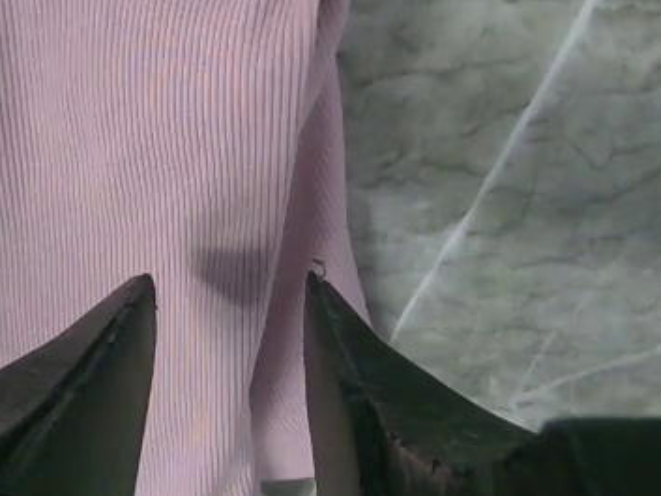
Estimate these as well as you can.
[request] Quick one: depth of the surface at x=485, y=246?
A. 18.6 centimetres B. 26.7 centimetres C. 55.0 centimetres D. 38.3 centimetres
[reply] A.
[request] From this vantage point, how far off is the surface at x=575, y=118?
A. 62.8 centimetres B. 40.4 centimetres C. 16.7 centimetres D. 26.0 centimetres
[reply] C.
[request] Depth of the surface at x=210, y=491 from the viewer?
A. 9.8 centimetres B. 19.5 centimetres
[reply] B.
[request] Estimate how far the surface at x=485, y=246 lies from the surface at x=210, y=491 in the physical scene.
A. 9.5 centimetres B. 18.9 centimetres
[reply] A.
